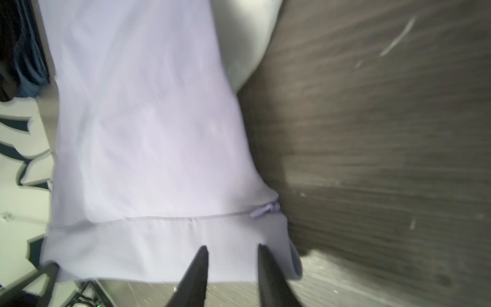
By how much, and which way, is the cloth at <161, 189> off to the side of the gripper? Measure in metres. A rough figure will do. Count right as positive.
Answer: -0.06
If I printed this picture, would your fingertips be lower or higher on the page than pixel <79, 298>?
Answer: higher
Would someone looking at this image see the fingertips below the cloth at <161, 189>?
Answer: yes
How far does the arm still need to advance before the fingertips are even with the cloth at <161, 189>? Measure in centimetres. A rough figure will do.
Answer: 4
